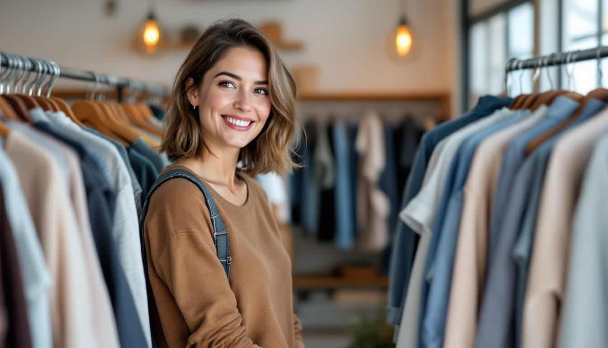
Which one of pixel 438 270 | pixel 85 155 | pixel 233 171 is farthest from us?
pixel 233 171

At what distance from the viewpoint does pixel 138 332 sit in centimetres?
116

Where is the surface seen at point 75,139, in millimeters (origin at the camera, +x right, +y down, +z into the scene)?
(-459, -69, 1235)

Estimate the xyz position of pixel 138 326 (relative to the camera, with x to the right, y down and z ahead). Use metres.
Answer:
(-0.31, 0.29, 1.16)

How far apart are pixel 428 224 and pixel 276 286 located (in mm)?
411

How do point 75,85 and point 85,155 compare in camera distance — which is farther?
point 75,85

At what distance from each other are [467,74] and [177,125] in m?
3.57

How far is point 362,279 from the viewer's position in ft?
16.1

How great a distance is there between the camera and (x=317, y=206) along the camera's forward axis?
459cm

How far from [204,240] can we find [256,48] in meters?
0.54

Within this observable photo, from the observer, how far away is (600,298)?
1116mm

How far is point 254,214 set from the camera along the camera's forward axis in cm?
161

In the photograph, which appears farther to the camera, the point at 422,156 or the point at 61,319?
the point at 422,156

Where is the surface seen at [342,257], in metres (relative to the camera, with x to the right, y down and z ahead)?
(0.33, 0.70, 5.19)

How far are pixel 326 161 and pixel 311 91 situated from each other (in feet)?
2.51

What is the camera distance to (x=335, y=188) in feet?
14.8

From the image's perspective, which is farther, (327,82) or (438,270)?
(327,82)

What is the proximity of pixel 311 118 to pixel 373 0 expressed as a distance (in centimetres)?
109

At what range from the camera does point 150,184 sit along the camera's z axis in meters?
1.67

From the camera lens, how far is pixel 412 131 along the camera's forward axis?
4.55 m

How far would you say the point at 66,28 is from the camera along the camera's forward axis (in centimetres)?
499

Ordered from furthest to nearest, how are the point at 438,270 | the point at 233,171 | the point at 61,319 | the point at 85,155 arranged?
the point at 233,171 → the point at 438,270 → the point at 85,155 → the point at 61,319

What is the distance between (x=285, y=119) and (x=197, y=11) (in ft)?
11.7
